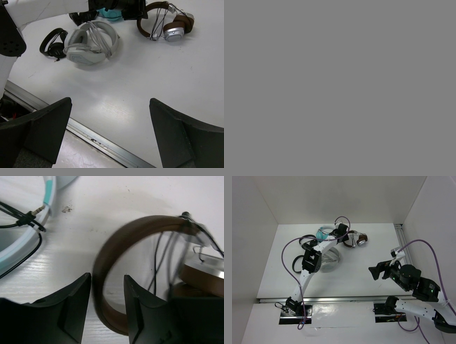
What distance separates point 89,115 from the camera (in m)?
0.482

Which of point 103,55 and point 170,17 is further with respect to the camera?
point 170,17

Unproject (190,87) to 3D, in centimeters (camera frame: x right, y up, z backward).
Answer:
(24.9, -1.5, -44.8)

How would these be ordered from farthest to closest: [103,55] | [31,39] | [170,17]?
[31,39] → [170,17] → [103,55]

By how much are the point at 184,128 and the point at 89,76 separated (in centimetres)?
49.2

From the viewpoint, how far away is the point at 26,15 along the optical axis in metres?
0.294

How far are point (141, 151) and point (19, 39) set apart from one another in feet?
1.429

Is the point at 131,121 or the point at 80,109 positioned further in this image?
the point at 80,109

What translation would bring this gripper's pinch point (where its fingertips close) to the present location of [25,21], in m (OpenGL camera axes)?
(-0.193, 0.156, -0.153)

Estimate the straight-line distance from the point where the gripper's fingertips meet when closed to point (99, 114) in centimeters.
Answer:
34.3

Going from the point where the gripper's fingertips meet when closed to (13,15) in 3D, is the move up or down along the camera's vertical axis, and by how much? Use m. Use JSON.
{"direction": "up", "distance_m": 0.158}

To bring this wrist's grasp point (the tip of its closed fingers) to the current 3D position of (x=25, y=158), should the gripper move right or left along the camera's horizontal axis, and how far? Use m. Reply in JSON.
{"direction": "left", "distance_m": 0.044}

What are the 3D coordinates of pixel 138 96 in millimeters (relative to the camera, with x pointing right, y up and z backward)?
(81, -45, -474)

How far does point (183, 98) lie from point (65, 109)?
41.0 cm

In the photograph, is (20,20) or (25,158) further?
(20,20)

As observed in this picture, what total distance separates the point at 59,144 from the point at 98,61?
0.439 m

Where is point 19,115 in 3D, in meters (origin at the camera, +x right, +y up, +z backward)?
(-0.373, -0.128, -0.532)

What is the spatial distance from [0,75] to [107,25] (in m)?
0.410

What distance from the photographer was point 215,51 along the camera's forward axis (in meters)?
0.480

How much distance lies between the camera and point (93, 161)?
16.26 inches

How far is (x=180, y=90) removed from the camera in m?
0.452

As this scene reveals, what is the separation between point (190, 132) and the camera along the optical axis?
68mm

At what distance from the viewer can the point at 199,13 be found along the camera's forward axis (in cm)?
55.6

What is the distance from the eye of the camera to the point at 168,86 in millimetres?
466

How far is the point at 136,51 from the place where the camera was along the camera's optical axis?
54.8cm

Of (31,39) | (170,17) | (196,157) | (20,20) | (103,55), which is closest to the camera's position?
(196,157)

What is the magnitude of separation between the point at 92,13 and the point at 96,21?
0.093 metres
